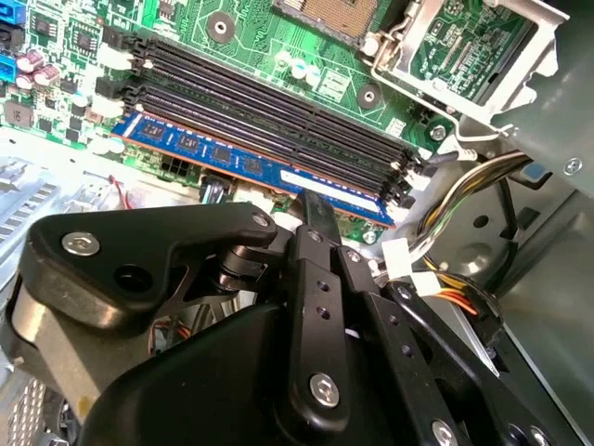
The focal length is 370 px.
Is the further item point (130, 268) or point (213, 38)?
point (213, 38)

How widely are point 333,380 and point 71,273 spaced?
49 mm

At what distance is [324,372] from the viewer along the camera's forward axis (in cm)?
6.6

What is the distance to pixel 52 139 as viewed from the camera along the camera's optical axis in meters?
0.180

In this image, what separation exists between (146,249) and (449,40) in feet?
0.539

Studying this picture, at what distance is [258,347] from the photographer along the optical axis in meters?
0.074

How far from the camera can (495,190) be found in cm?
22.8

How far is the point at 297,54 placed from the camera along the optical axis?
167 millimetres

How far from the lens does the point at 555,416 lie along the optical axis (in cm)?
17.8

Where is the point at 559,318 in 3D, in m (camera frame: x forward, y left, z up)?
(0.226, -0.164, -0.060)

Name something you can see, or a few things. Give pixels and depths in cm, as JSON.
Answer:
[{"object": "blue stick", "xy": [231, 158], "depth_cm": 16.7}]

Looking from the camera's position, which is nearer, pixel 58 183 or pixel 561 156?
pixel 561 156

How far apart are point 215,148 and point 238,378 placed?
0.120 m

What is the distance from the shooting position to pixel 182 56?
6.26 inches

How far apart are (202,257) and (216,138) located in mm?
93

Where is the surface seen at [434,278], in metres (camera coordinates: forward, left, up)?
(0.207, -0.079, -0.032)

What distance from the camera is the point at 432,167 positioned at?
184 mm

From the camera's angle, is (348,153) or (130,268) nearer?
(130,268)
